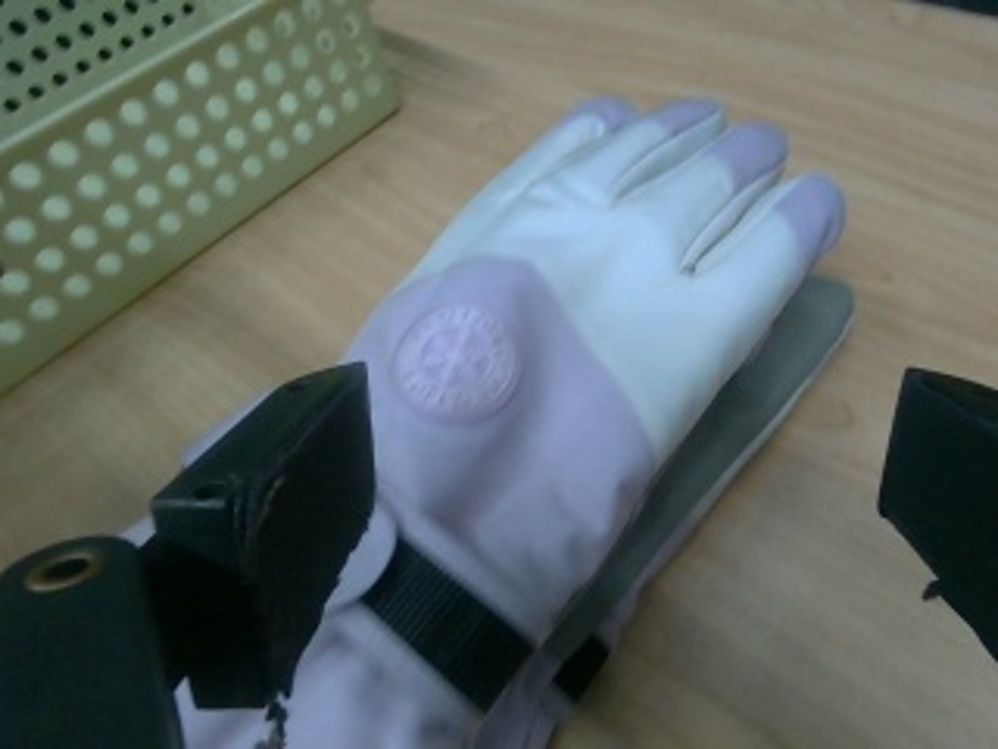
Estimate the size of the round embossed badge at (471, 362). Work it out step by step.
True span: about 2.7 cm
Edges: (397, 362), (516, 362)
Span in the image = 516 - 397 = 119 px
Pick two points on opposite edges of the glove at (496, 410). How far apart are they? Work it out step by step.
True span: about 8.2 cm
Edges: (369, 319), (635, 510)
Span in the image = sqrt((635 - 369)^2 + (510 - 319)^2) = 327 px
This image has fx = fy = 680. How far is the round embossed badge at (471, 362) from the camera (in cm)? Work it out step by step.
Depth = focal length * true span / span in the image = 680 * 2.7 / 119 = 15.4 cm
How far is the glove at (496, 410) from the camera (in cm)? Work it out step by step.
Depth = focal length * true span / span in the image = 680 * 8.2 / 327 = 17.1 cm
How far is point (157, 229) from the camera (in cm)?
29.3
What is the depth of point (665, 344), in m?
0.161
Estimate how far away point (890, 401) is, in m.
0.219
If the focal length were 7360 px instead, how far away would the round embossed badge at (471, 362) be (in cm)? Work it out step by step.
Depth = focal length * true span / span in the image = 7360 * 2.7 / 119 = 167.0 cm
